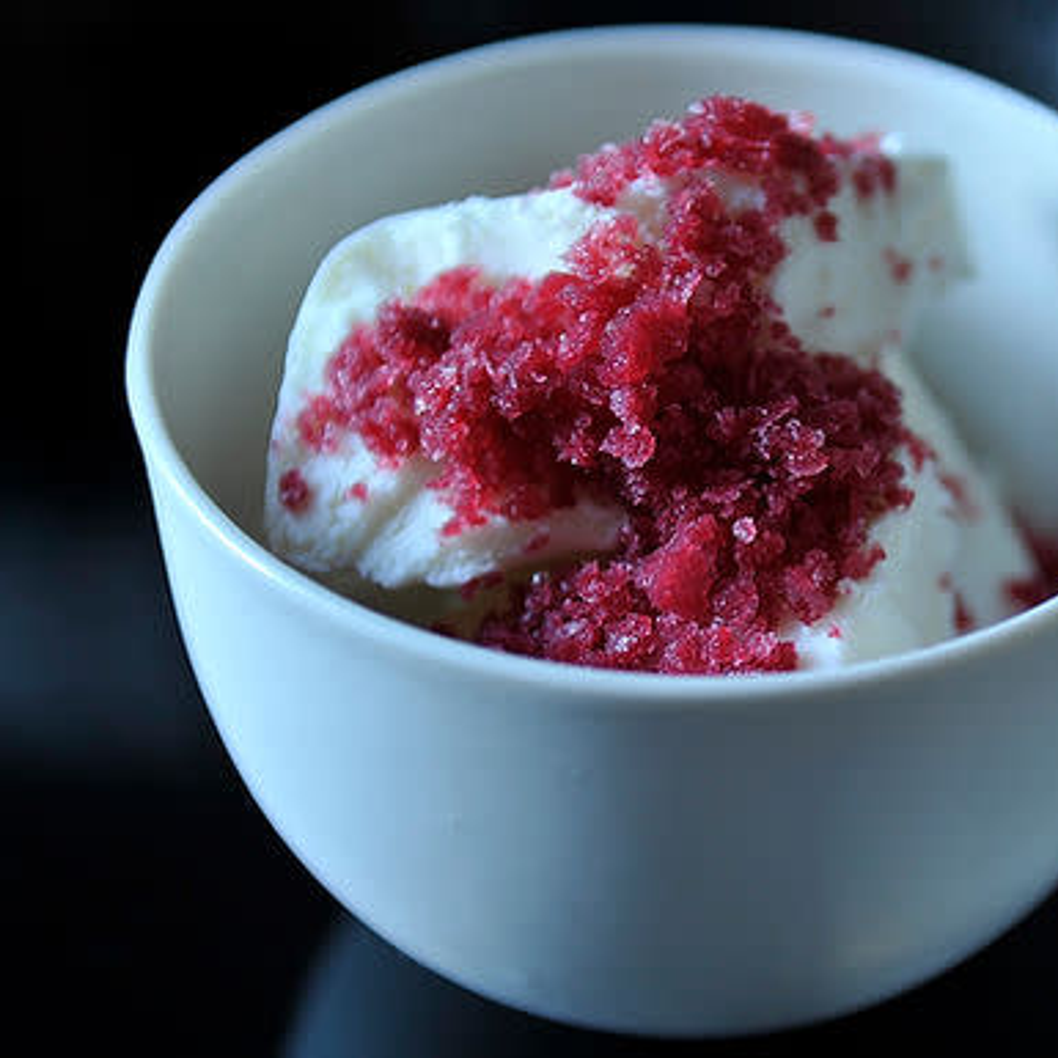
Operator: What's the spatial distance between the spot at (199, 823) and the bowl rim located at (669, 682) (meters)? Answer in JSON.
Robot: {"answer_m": 0.085}
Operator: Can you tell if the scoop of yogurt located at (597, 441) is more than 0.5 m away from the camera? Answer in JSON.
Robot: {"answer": false}
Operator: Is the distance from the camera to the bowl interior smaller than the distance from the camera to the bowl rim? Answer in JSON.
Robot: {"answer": false}
